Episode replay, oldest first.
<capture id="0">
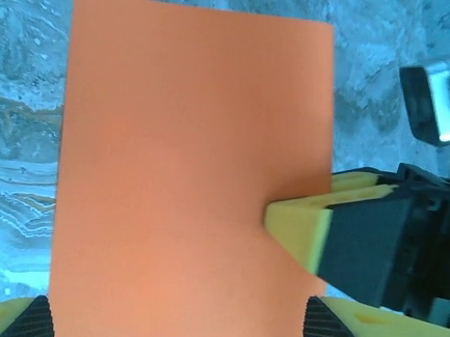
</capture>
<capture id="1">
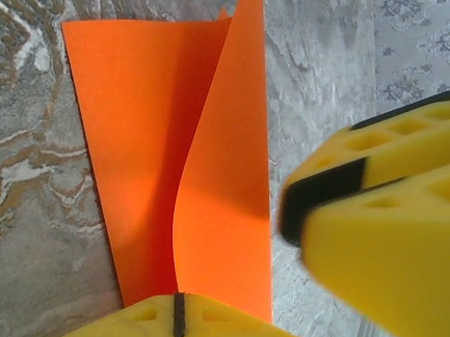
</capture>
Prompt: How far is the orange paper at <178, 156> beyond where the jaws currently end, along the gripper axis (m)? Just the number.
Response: 0.033

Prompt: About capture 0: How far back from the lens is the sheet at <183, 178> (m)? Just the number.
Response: 0.221

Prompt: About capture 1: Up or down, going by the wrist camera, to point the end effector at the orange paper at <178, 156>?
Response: up

